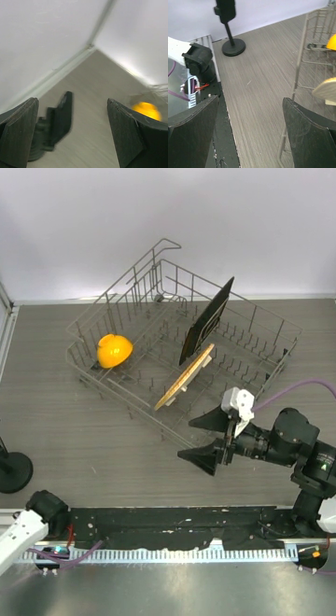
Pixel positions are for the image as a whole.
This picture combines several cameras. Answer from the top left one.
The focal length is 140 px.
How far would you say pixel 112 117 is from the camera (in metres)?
0.13

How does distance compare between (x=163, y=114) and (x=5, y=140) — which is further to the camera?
(x=163, y=114)

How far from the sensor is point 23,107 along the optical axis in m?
0.11

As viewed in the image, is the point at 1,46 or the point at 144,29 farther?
the point at 144,29

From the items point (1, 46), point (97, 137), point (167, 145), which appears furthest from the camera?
point (97, 137)

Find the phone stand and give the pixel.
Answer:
(41, 142)

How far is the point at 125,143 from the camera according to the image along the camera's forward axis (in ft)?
0.33

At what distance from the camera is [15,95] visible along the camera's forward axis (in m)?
0.51

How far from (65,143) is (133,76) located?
1.762 ft

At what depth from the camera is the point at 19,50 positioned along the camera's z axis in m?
0.36

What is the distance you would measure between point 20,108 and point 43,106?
423 mm

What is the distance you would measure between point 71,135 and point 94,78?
0.990 ft

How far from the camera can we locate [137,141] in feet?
0.27

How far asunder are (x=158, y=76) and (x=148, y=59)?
11.4cm

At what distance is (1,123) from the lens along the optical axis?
0.251 ft

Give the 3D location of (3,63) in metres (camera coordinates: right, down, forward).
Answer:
(-0.209, -0.052, 0.343)

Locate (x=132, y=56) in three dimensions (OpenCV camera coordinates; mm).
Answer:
(266, -153, 780)

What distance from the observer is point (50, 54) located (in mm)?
534
